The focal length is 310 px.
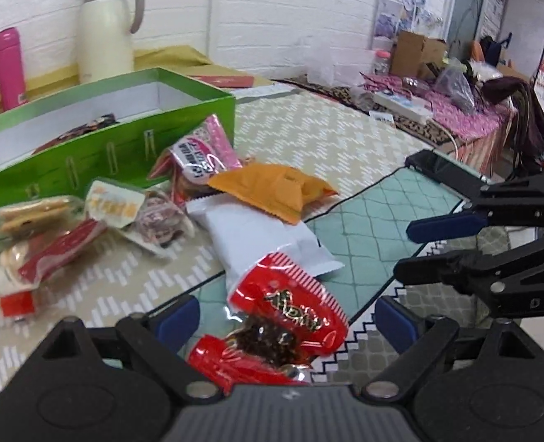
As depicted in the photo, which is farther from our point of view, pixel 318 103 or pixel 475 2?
pixel 475 2

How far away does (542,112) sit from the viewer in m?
1.047

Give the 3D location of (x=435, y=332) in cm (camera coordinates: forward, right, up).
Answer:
(8.1, 5.0, -3.4)

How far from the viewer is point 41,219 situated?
0.546ft

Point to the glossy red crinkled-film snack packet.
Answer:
[284, 322]

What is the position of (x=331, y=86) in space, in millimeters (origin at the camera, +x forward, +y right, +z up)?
(895, 182, 426)

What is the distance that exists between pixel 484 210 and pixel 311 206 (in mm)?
145

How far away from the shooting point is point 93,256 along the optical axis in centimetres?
20.3

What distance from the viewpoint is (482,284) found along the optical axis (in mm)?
123

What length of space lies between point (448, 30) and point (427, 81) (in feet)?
3.226

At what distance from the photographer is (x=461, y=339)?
3.16 inches

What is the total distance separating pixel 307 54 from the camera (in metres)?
1.000

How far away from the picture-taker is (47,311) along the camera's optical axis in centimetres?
16.0

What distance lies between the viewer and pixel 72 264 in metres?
0.194

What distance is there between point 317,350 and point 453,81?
1.388 meters

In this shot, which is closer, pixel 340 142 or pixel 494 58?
pixel 340 142

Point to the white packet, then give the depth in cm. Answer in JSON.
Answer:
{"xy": [259, 239], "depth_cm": 19.4}

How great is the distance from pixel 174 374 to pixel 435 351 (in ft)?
0.221
